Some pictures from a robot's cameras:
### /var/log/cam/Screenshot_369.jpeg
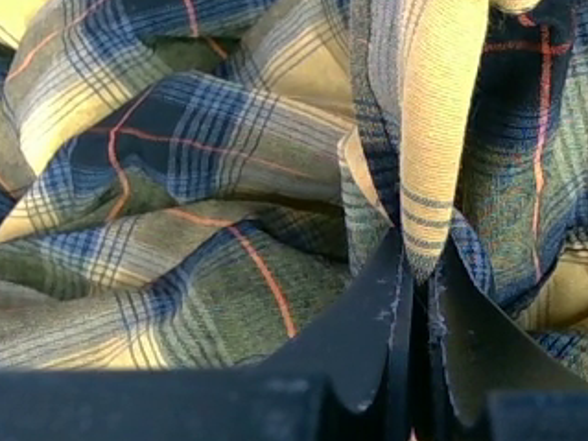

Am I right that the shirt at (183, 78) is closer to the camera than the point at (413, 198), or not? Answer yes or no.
no

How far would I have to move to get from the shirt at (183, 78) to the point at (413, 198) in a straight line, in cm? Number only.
17.1

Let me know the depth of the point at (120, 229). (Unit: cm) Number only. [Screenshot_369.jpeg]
28.3

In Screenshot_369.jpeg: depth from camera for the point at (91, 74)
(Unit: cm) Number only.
27.3

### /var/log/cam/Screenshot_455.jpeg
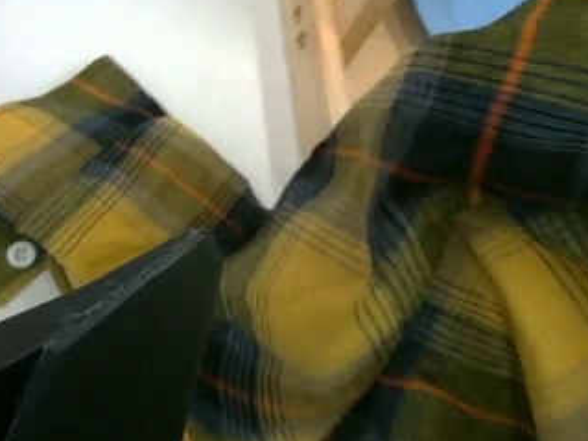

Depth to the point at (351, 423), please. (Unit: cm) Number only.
26.6

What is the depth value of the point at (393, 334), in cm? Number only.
23.7

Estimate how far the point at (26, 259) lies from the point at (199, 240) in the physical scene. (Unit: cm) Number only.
23.9

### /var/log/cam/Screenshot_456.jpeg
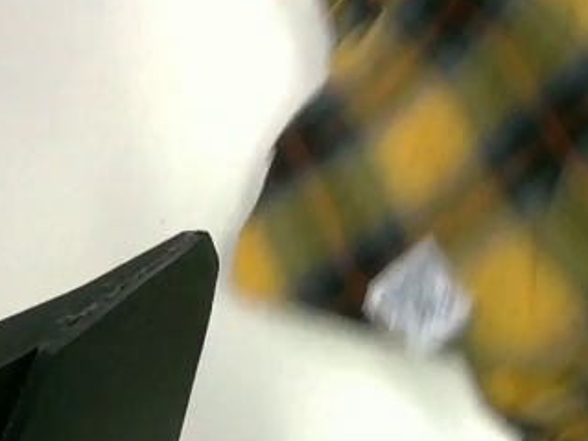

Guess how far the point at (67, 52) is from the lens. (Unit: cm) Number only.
52.2

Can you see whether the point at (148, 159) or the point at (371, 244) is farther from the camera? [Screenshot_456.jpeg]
point at (148, 159)

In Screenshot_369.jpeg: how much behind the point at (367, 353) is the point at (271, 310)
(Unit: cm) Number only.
17.9

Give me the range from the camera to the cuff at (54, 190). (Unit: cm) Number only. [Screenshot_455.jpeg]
34.8

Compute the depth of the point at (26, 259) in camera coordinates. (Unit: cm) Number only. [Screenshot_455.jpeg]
36.1

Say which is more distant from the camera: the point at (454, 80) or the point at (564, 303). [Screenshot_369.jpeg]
point at (564, 303)

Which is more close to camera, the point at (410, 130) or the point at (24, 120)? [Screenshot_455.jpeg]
point at (410, 130)

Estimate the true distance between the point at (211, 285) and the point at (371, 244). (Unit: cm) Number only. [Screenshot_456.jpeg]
24.5

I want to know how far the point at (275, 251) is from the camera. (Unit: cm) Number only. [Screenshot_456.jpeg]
42.8

